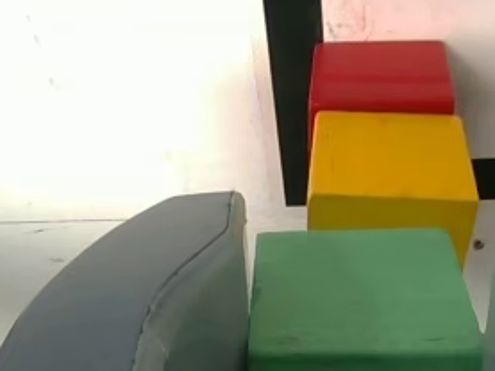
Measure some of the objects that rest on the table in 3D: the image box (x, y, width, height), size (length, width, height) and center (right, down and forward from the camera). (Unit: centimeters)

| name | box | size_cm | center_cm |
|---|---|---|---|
| red block | [309, 41, 147, 105] | [3.9, 0.6, 3.9] | [3.9, -3.4, 21.2] |

